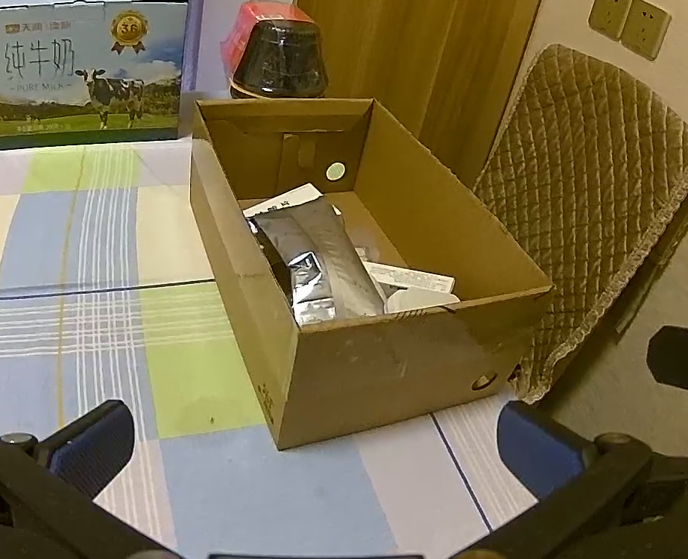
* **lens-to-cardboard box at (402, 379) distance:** 38.6 centimeters
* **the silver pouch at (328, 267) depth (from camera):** 43.2 centimeters
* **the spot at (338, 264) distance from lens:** 44.2 centimeters
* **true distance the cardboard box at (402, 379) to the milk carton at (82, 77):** 52.0 centimeters
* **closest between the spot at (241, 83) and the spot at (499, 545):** The spot at (499, 545)
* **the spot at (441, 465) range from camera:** 40.8 centimeters
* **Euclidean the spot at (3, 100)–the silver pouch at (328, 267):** 47.6 centimeters
